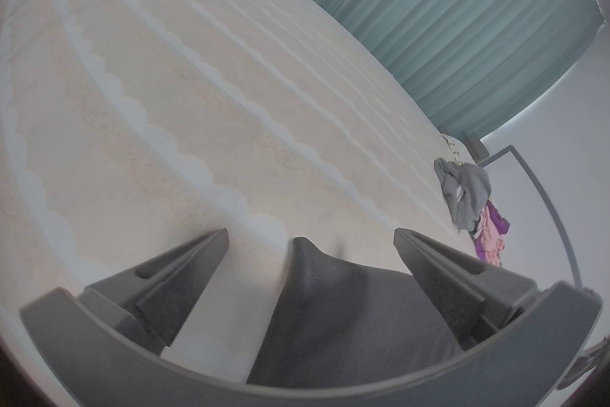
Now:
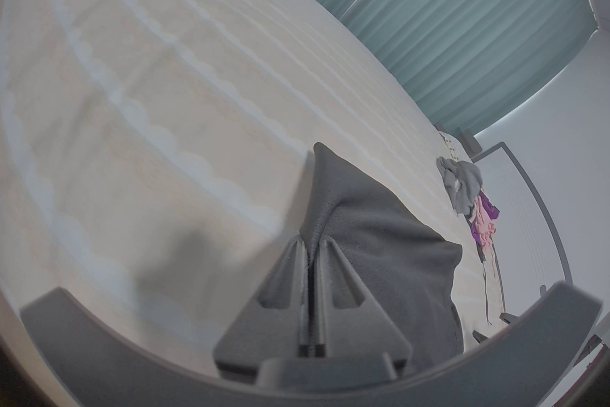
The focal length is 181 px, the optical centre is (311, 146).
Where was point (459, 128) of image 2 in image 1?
[465, 132]
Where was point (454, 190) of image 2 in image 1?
[455, 200]
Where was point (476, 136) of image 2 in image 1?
[482, 140]
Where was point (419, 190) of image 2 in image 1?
[398, 200]
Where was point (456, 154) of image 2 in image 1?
[461, 158]
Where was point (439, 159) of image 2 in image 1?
[438, 161]
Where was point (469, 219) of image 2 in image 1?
[473, 235]
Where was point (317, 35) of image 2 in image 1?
[278, 10]
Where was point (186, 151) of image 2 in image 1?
moved
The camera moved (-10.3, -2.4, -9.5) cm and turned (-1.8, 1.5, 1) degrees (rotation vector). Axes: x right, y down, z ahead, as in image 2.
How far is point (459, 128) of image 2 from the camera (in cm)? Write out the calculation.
Same point in image 1: (465, 132)
Lens distortion: too large to triangulate
Depth by eye ≈ 154.5 cm
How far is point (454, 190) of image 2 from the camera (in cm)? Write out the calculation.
Same point in image 1: (455, 200)
Lens distortion: too large to triangulate
Depth by eye ≈ 46.9 cm
